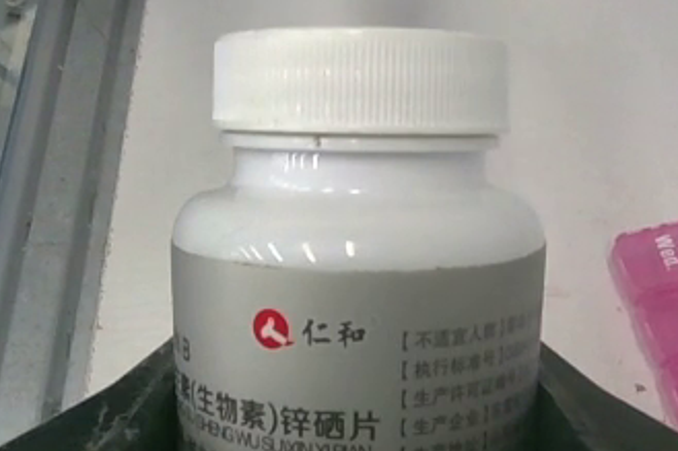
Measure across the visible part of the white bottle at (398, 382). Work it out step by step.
Actual size: about 4.6 cm
Edge pixels: (178, 382), (534, 382)
Size in pixels = 534 - 178 = 356 px
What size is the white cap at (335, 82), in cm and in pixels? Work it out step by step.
Actual size: about 3.6 cm
Edge pixels: (215, 82), (505, 82)
Size in pixels = 505 - 215 = 290 px
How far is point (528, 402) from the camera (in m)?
0.108
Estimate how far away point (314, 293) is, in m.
0.089
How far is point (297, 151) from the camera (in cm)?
9.4
